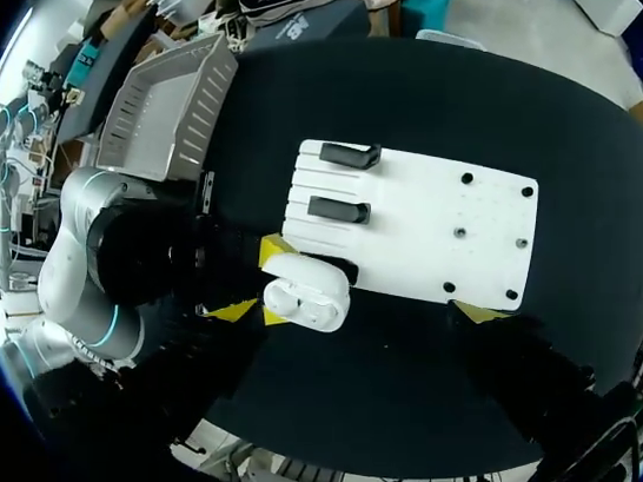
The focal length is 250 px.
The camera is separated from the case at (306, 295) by 12.9 centimeters.
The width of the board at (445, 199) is 15.9 centimeters.
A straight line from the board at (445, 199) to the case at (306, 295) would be 19.3 centimeters long.
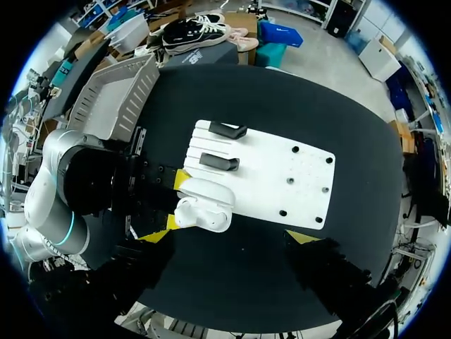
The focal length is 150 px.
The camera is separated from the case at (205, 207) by 12.3 centimeters.
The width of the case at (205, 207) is 4.6 centimeters.
